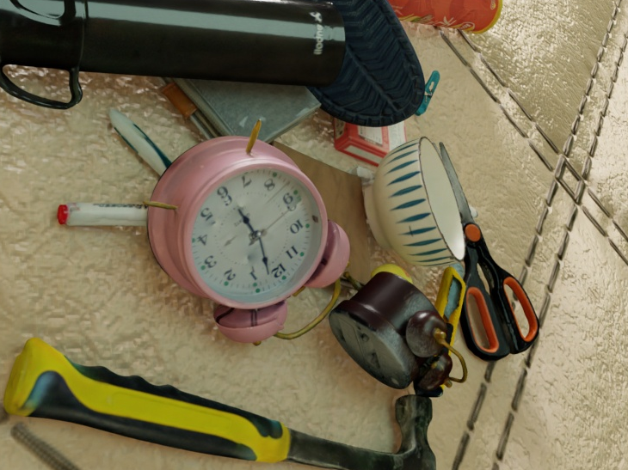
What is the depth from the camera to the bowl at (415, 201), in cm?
70.4
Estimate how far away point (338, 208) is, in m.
0.645
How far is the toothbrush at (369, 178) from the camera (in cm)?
77.9
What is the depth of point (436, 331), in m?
0.686
